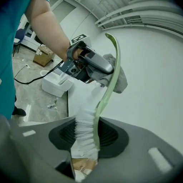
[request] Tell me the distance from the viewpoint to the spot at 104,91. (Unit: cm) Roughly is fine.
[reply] 73
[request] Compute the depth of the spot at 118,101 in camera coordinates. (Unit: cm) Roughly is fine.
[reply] 54
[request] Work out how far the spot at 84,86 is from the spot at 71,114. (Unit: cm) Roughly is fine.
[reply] 65
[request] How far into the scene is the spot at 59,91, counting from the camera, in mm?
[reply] 1131
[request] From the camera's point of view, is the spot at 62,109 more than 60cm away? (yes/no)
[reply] Yes.
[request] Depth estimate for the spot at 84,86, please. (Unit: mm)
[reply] 1044
